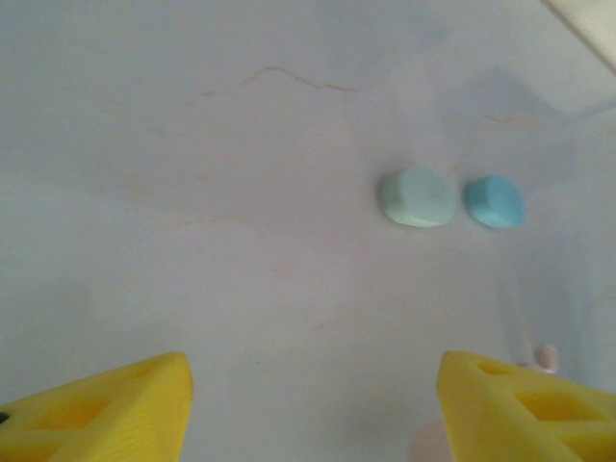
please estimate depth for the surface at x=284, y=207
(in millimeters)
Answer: 231 mm
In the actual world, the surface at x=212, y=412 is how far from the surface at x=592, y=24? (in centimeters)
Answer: 73.1 cm
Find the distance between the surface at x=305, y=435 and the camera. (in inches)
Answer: 8.4 in
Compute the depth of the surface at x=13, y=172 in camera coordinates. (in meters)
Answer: 0.159 m
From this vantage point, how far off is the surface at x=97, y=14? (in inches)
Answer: 7.4 in
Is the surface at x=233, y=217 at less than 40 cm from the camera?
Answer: Yes
